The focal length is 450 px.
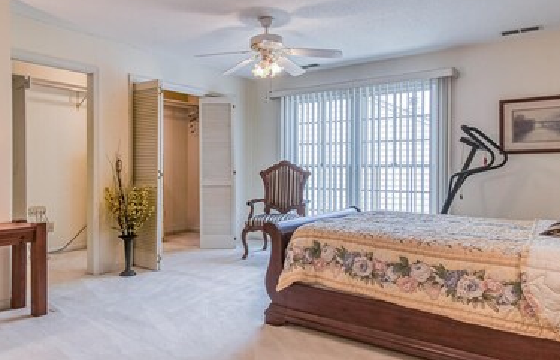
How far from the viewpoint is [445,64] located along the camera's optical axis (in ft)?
17.1

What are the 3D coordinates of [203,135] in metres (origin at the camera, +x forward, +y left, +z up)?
(5.87, 1.03, 0.59)

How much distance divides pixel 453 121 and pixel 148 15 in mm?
3432

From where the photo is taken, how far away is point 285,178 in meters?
5.88

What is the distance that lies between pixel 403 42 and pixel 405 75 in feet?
1.88

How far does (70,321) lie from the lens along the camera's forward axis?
3105 millimetres

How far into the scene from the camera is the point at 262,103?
661cm

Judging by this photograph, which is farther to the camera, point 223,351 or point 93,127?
point 93,127

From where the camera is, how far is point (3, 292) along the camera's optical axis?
333 cm

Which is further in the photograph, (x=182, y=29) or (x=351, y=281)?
(x=182, y=29)

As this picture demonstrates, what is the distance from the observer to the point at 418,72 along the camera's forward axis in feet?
17.3

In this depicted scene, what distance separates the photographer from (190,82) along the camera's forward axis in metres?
5.61

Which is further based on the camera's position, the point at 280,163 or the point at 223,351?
the point at 280,163

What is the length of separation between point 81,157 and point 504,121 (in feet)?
16.6

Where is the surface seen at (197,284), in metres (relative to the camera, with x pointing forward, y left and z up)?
(4.21, 0.79, -0.99)

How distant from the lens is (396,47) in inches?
198

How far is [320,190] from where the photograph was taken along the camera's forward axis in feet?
20.0

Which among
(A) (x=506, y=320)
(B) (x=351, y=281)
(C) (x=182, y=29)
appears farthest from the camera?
(C) (x=182, y=29)

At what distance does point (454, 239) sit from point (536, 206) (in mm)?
2489

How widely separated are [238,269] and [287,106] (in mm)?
2540

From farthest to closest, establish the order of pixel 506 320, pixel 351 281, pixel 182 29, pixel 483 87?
1. pixel 483 87
2. pixel 182 29
3. pixel 351 281
4. pixel 506 320

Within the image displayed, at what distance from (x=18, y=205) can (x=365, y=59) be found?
4.56 metres

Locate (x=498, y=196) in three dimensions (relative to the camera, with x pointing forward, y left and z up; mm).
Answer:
(5009, -2222, -166)
